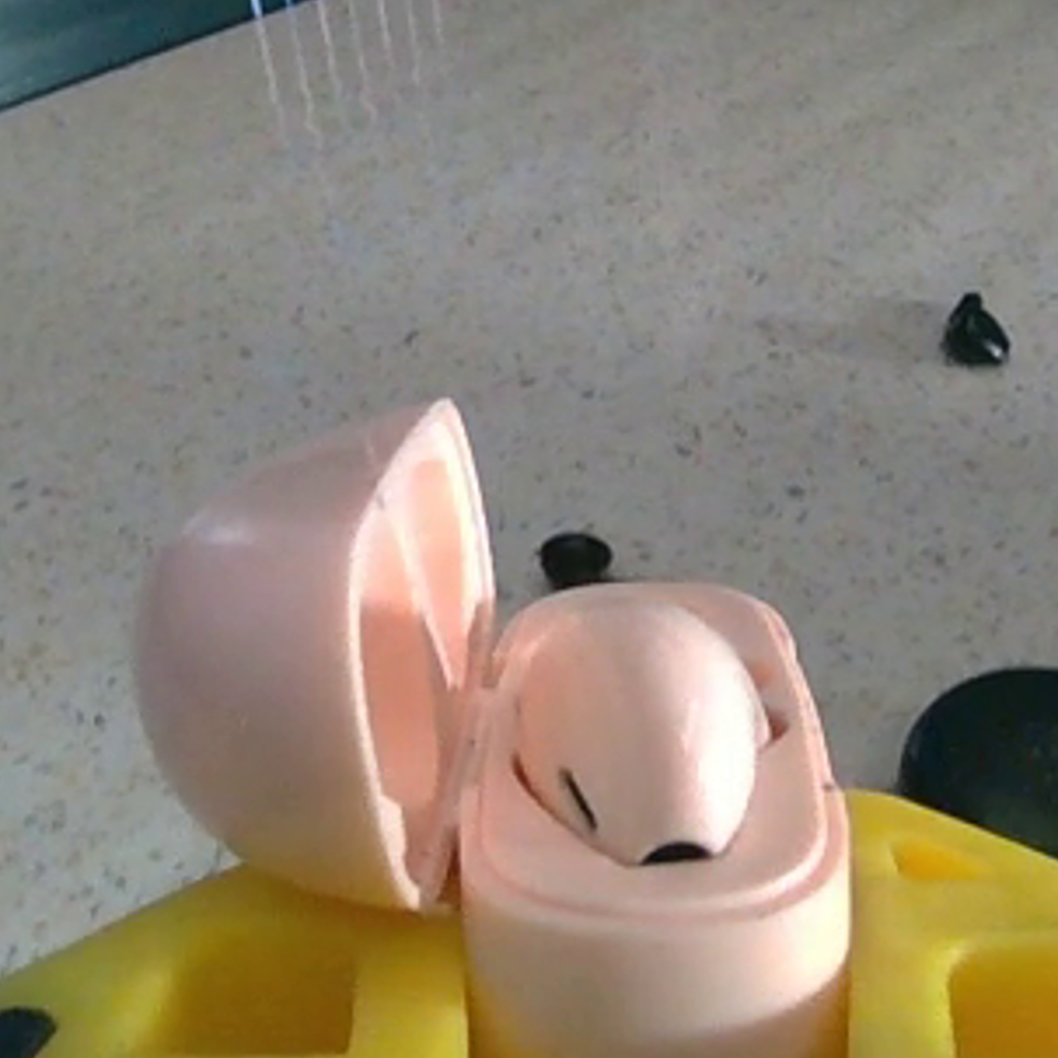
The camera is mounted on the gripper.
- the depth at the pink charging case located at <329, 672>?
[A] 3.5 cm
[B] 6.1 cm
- B
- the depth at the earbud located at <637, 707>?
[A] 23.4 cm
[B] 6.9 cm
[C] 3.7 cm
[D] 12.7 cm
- B
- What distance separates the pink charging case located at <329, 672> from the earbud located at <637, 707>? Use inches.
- 0.6 in
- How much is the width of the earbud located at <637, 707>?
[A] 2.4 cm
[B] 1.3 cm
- B
